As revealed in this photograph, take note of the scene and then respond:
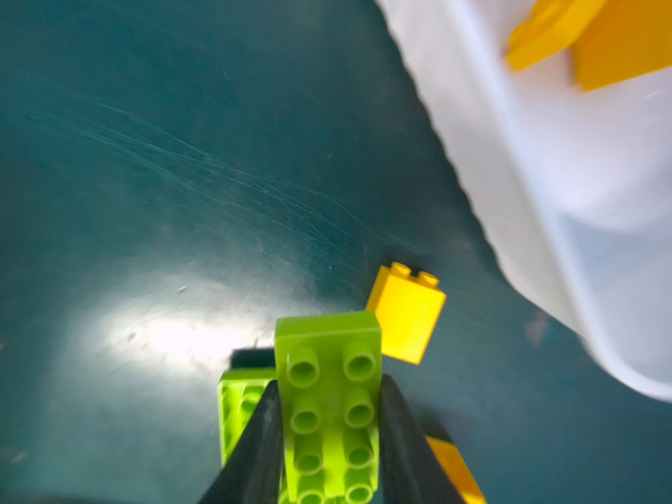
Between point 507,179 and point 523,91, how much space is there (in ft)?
0.247

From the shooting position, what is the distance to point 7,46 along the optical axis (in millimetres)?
114

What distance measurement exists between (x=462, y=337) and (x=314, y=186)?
0.120 meters

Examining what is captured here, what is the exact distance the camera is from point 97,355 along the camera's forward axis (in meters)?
0.149

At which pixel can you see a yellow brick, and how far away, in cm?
[406, 322], 15.1 cm

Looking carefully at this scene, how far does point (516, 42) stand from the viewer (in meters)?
0.133

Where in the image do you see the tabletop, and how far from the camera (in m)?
[135, 174], 0.132 m

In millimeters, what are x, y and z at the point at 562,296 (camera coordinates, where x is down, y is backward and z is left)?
(15, -110, -84)

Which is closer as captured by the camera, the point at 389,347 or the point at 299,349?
the point at 299,349

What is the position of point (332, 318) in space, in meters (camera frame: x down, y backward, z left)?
(0.018, -0.086, 0.001)

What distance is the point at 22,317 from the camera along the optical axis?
14.0 cm

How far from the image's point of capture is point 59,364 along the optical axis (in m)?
0.148

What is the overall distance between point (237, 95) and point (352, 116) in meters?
0.057

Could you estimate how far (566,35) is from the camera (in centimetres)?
11.5

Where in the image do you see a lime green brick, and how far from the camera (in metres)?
[328,344], 0.083 metres

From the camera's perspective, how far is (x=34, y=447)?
0.512ft

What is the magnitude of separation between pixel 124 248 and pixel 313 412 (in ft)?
0.404

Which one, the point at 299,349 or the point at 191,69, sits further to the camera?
the point at 191,69

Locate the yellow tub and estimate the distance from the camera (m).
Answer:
(573, 196), 0.160 m

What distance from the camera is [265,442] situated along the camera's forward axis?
7.2 centimetres
